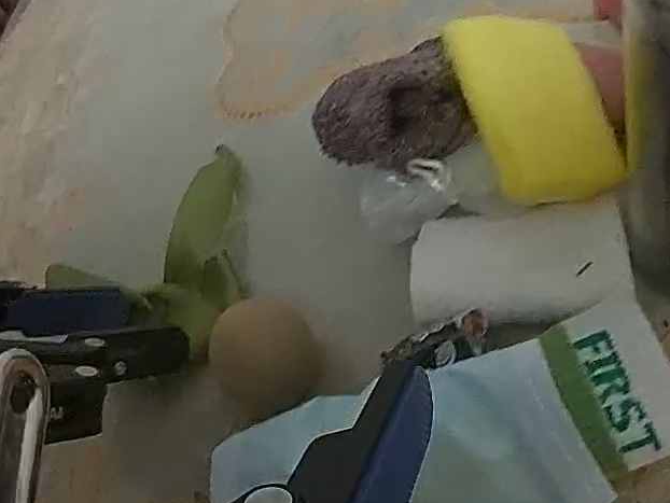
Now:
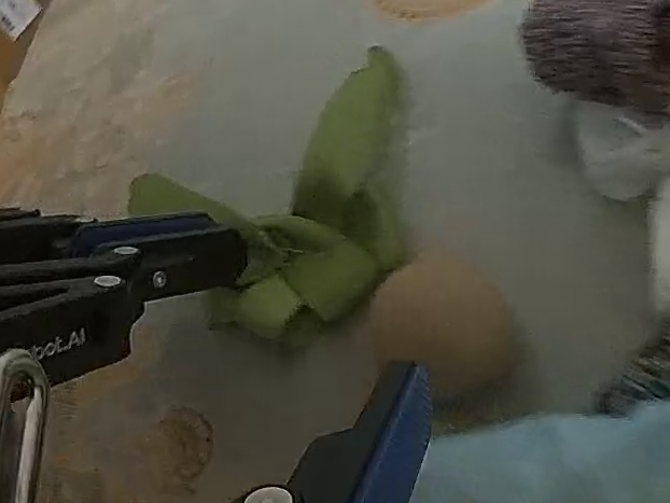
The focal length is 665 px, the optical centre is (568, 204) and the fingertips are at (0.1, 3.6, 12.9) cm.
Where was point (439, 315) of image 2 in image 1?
[259, 347]
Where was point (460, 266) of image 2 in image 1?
[277, 307]
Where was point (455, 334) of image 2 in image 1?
[272, 360]
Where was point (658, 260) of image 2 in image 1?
[414, 284]
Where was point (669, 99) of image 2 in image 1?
[409, 159]
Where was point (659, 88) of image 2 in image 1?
[402, 152]
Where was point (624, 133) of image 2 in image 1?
[390, 189]
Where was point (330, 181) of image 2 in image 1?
[188, 255]
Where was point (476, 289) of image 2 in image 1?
[289, 323]
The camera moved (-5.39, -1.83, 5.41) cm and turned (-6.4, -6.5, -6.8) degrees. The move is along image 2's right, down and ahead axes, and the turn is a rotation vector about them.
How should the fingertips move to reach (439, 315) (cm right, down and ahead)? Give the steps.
Same point in image 1: (259, 347)
Lens distortion: too large to triangulate
Estimated depth ≈ 16.6 cm
Right of the camera = (x − centre x) × depth ÷ focal length = (439 − 568) × 16.6 ÷ 665 = -3.2 cm
Down from the camera = (y − centre y) × depth ÷ focal length = (315 − 204) × 16.6 ÷ 665 = 2.8 cm
From the fingertips = (right, down, depth) − fingertips = (-3.2, 2.8, 16.6) − (0.1, 3.6, 12.9) = (-3.3, -0.8, 3.7) cm
Between the fingers? no
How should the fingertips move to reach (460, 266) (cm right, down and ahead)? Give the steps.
Same point in image 1: (277, 307)
Lens distortion: too large to triangulate
Estimated depth ≈ 17.2 cm
Right of the camera = (x − centre x) × depth ÷ focal length = (460 − 568) × 17.2 ÷ 665 = -2.8 cm
Down from the camera = (y − centre y) × depth ÷ focal length = (266 − 204) × 17.2 ÷ 665 = 1.6 cm
From the fingertips = (right, down, depth) − fingertips = (-2.8, 1.6, 17.2) − (0.1, 3.6, 12.9) = (-2.9, -2.0, 4.3) cm
Between the fingers? no
